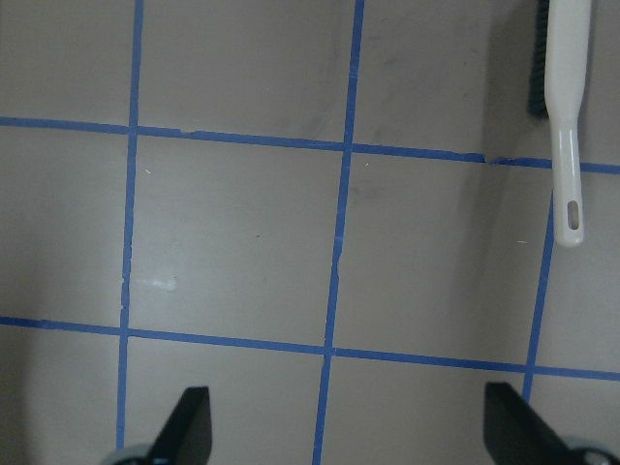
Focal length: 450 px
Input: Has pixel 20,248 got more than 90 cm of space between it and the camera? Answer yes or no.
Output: No.
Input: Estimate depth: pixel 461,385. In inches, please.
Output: About 20.8 in.
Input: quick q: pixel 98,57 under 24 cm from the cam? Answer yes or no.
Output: No.
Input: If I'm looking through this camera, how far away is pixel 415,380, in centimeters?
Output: About 52.9 cm.
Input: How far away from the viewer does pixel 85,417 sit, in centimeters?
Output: About 54.7 cm.
